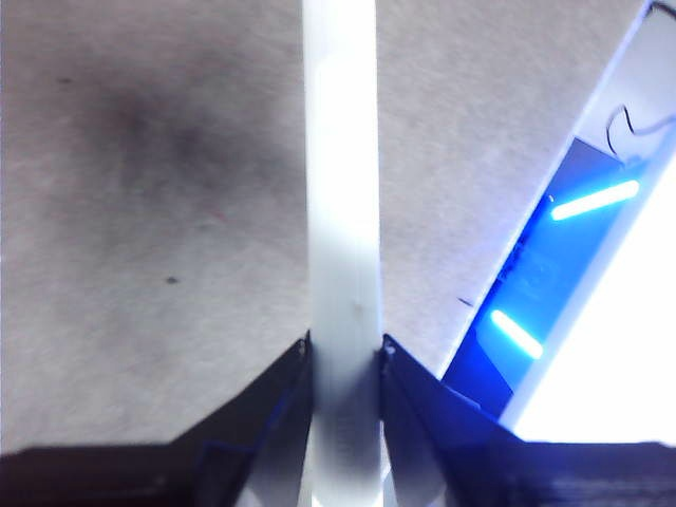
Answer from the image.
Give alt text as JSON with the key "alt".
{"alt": "Close view of a pale rod between dark gripper jaws, with bright blue lights at the right"}

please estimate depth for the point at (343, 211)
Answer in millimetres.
114 millimetres

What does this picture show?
A gripper's dark jaws close around a long pale rod above a speckled grey-brown surface, with a glowing blue area and a bright white panel to the right.

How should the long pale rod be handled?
Keep a steady grip and move it slowly so its long ends don't hit anything nearby.

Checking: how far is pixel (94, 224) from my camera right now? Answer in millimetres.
260 millimetres

